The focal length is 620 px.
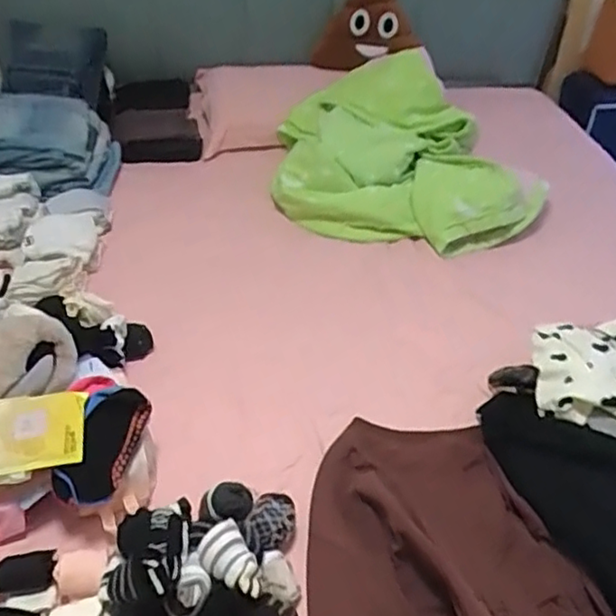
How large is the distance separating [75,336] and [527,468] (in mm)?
768

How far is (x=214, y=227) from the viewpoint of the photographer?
5.013 ft

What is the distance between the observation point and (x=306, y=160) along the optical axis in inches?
60.27

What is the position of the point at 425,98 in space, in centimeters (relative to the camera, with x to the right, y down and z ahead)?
(30.4, -53.9, 159.1)

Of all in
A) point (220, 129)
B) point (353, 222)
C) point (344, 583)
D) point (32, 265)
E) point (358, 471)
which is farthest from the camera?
point (220, 129)

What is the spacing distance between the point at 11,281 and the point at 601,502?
1116 millimetres

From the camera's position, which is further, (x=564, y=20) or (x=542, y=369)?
(x=564, y=20)

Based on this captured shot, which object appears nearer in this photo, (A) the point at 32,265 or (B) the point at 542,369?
(B) the point at 542,369

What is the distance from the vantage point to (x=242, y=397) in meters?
1.071

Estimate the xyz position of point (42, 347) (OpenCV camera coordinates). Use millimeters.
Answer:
(-408, 60, 946)

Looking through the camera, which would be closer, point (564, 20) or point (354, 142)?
point (354, 142)

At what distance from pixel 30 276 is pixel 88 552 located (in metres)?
0.631

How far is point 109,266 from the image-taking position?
4.539ft

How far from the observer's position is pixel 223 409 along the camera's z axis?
105.4cm

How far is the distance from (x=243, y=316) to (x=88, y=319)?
29.8 cm

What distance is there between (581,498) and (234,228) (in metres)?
0.967

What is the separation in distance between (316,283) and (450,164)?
0.471 m

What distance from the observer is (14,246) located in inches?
53.23

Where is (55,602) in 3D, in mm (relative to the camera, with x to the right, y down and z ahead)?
(-325, 378, 795)

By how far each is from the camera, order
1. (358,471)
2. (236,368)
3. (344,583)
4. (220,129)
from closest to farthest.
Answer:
(344,583)
(358,471)
(236,368)
(220,129)

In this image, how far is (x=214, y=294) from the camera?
4.209 feet

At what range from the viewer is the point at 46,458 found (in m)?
0.825

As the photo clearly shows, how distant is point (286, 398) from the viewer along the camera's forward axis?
3.487 ft
